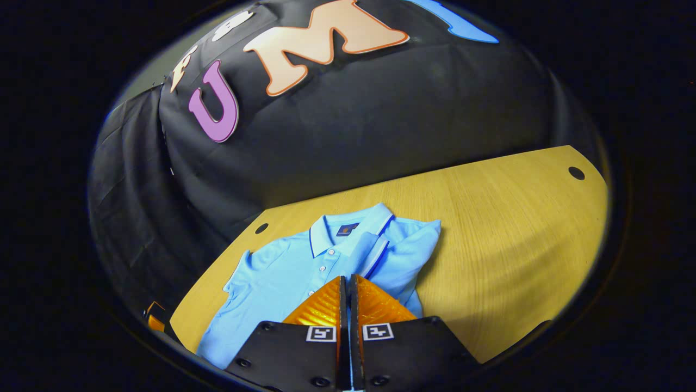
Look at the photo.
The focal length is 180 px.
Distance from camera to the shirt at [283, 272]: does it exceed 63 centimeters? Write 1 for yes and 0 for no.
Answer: 0
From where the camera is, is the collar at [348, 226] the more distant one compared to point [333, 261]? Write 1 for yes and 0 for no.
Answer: 1
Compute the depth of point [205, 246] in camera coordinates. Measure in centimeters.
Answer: 61.3 centimeters
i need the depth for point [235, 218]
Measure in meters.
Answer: 0.607 meters
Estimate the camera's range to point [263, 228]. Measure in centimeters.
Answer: 46.3 centimeters
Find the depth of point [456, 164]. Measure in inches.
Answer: 13.2 inches
